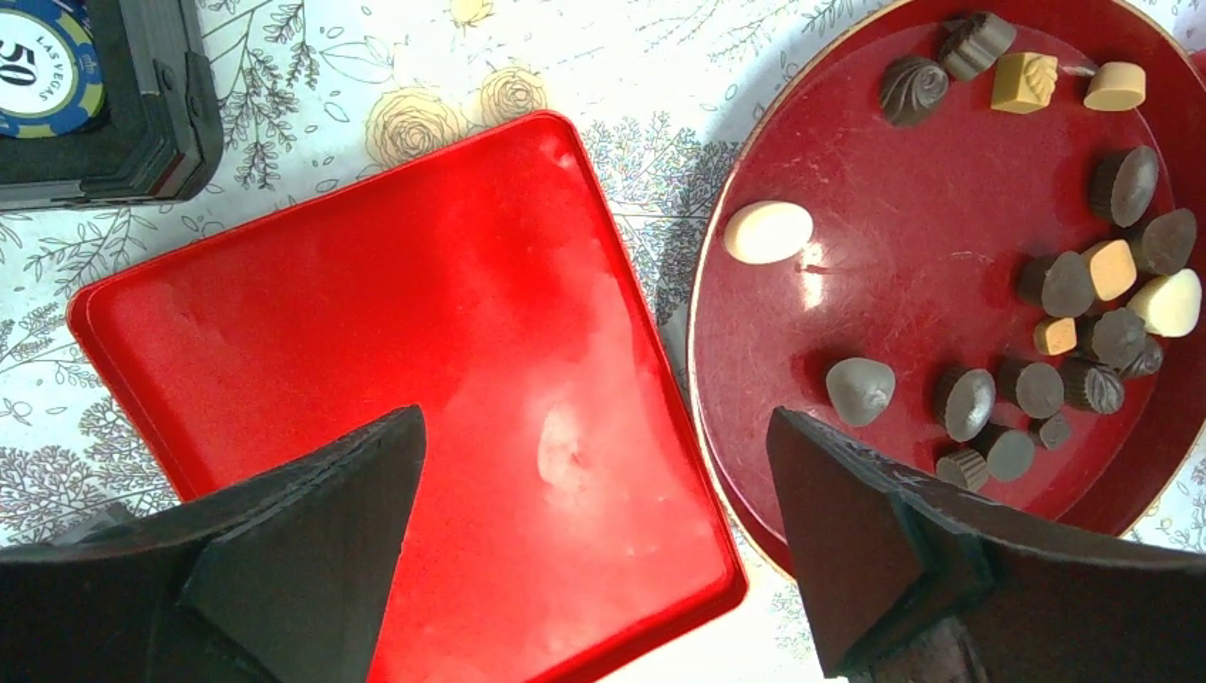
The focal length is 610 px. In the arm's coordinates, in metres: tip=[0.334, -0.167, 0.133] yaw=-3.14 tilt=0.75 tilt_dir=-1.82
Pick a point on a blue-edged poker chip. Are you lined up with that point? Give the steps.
Blue-edged poker chip: pixel (51, 86)
Spot straight below the gripper: (538, 351)
Error right in the picture ≈ -0.144 m
Error up in the picture ≈ 0.088 m
Picture right, in the arm's axes = (cos(yaw), sin(yaw)) = (cos(-3.14), sin(-3.14)) = (-1.000, -0.002)
Picture up, in the arm's axes = (-sin(yaw), cos(yaw)) = (0.002, -1.000)
Move = error right · picture right + error up · picture up = -0.144 · (-1.000, -0.002) + 0.088 · (0.002, -1.000) = (0.144, -0.088) m
New position = tip + move = (0.334, -0.167) + (0.144, -0.088) = (0.478, -0.255) m
Distance to move = √(0.144² + (-0.088)²) = 0.169 m
Lined up (within 0.02 m)? 0.169 ≥ 0.02, so no
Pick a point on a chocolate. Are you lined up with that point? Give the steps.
Chocolate: pixel (1128, 170)
Spot straight below the gripper: (538, 351)
Error right in the picture ≈ 0.279 m
Error up in the picture ≈ 0.083 m
Picture right, in the arm's axes = (cos(yaw), sin(yaw)) = (cos(-3.14), sin(-3.14)) = (-1.000, -0.002)
Picture up, in the arm's axes = (-sin(yaw), cos(yaw)) = (0.002, -1.000)
Move = error right · picture right + error up · picture up = 0.279 · (-1.000, -0.002) + 0.083 · (0.002, -1.000) = (-0.279, -0.084) m
New position = tip + move = (0.334, -0.167) + (-0.279, -0.084) = (0.055, -0.251) m
Distance to move = √((-0.279)² + (-0.084)²) = 0.291 m
Lined up (within 0.02 m)? 0.291 ≥ 0.02, so no
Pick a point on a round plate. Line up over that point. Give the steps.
Round plate: pixel (943, 199)
Spot straight below the gripper: (538, 351)
Error right in the picture ≈ 0.194 m
Error up in the picture ≈ 0.068 m
Picture right, in the arm's axes = (cos(yaw), sin(yaw)) = (cos(-3.14), sin(-3.14)) = (-1.000, -0.002)
Picture up, in the arm's axes = (-sin(yaw), cos(yaw)) = (0.002, -1.000)
Move = error right · picture right + error up · picture up = 0.194 · (-1.000, -0.002) + 0.068 · (0.002, -1.000) = (-0.194, -0.068) m
New position = tip + move = (0.334, -0.167) + (-0.194, -0.068) = (0.140, -0.235) m
Distance to move = √((-0.194)² + (-0.068)²) = 0.206 m
Lined up already (within 0.02 m)? 0.206 ≥ 0.02, so no
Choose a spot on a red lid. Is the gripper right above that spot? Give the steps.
Red lid: pixel (433, 290)
Spot straight below the gripper: (538, 351)
Error right in the picture ≈ -0.043 m
Error up in the picture ≈ 0.026 m
Picture right, in the arm's axes = (cos(yaw), sin(yaw)) = (cos(-3.14), sin(-3.14)) = (-1.000, -0.002)
Picture up, in the arm's axes = (-sin(yaw), cos(yaw)) = (0.002, -1.000)
Move = error right · picture right + error up · picture up = -0.043 · (-1.000, -0.002) + 0.026 · (0.002, -1.000) = (0.043, -0.026) m
New position = tip + move = (0.334, -0.167) + (0.043, -0.026) = (0.377, -0.193) m
Distance to move = √(0.043² + (-0.026)²) = 0.050 m
Lined up (within 0.02 m)? 0.050 ≥ 0.02, so no
